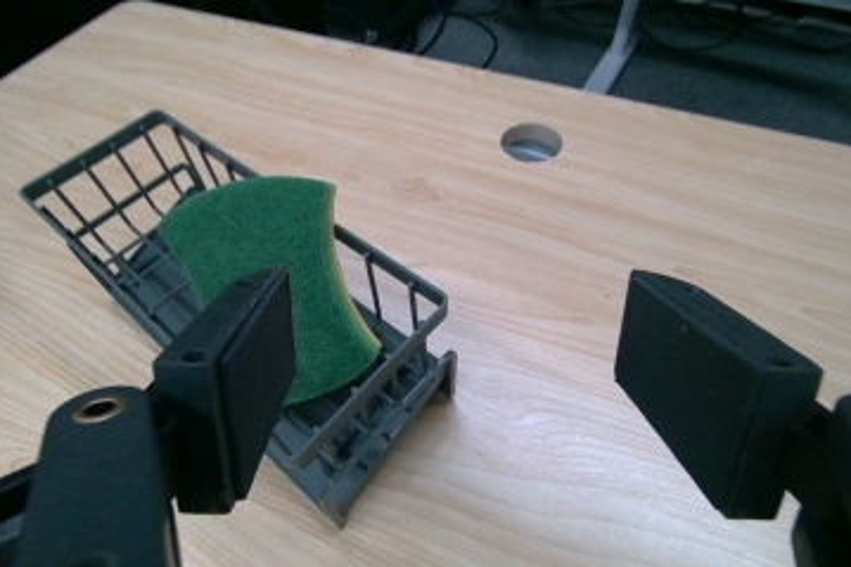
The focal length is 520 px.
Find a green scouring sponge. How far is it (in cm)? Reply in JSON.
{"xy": [257, 224], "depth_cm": 22.0}
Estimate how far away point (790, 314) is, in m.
0.315
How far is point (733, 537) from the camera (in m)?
0.247
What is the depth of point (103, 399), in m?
0.066
